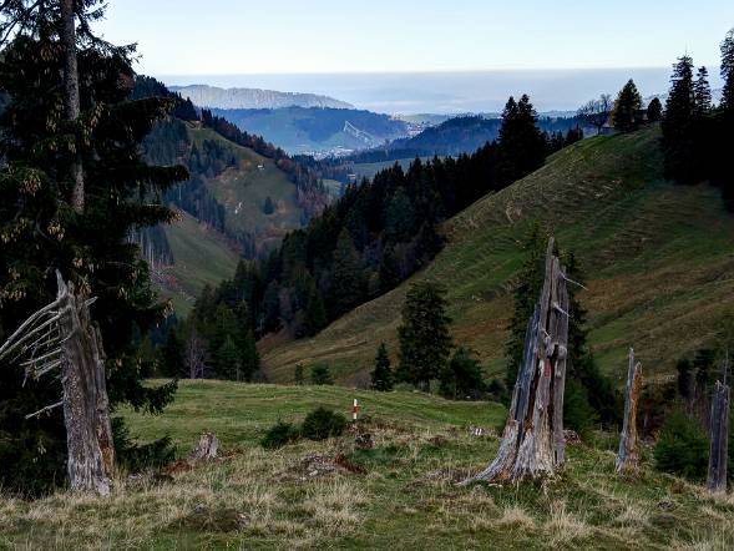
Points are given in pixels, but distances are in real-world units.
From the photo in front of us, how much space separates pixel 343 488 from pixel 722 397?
12044 mm

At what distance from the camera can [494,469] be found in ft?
43.0

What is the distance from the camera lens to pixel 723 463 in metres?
18.3

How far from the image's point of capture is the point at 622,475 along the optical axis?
15.3 metres

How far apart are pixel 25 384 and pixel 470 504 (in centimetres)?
881

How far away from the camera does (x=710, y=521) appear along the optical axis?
11322 mm

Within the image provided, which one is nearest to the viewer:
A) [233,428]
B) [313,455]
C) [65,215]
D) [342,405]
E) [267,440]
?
[65,215]

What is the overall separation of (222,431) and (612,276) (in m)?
61.4

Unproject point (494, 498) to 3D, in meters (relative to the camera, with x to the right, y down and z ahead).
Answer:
(2.27, 3.99, 11.97)

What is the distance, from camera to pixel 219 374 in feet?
232

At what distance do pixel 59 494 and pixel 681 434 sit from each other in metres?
19.5

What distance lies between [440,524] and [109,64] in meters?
11.7

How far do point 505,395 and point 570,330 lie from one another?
258 inches

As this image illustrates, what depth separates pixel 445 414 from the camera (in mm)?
40590

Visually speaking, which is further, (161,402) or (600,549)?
(161,402)

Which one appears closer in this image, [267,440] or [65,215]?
[65,215]

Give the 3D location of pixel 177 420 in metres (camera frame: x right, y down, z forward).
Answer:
(-9.83, 7.53, 33.84)

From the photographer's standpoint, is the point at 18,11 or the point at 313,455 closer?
the point at 18,11

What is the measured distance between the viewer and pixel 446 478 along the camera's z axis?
13.7 m

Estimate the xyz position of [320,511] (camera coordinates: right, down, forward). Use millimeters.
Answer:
(-727, 3700, 10336)

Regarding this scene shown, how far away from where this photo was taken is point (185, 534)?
30.2 ft

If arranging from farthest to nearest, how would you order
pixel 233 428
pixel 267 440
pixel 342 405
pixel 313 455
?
pixel 342 405 > pixel 233 428 > pixel 267 440 > pixel 313 455

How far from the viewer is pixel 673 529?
1080 centimetres
